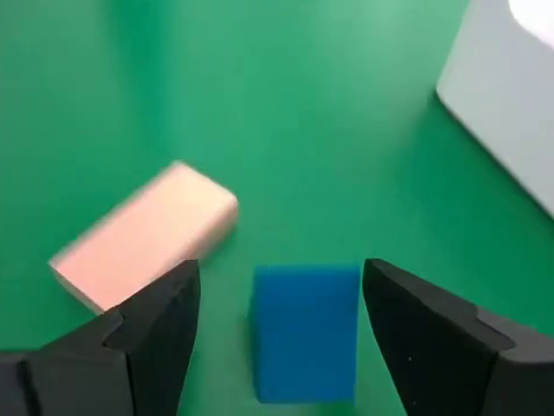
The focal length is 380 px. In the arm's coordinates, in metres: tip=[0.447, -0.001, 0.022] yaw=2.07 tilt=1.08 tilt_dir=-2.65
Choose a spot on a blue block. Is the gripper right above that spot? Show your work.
Blue block: pixel (306, 329)
Going straight down, the gripper lands at: (279, 280)
Error right in the picture ≈ 0.009 m
Error up in the picture ≈ -0.011 m
Picture right, in the arm's axes = (cos(yaw), sin(yaw)) = (cos(2.07), sin(2.07)) = (-0.479, 0.878)
Picture up, in the arm's axes = (-sin(yaw), cos(yaw)) = (-0.878, -0.479)
Move = error right × picture right + error up × picture up = 0.009 × (-0.479, 0.878) + (-0.011) × (-0.878, -0.479) = (0.005, 0.013) m
New position = tip + move = (0.447, -0.001) + (0.005, 0.013) = (0.452, 0.012) m
Length of the move = √(0.005² + 0.013²) = 0.014 m
Lined up (within 0.02 m)? 0.014 < 0.02, so yes
